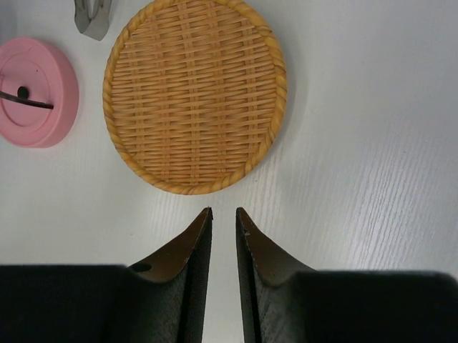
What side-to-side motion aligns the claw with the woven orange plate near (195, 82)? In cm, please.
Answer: left 2.7 cm
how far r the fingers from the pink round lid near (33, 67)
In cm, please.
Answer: approximately 29.5 cm
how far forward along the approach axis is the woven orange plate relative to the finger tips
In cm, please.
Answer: approximately 14.7 cm
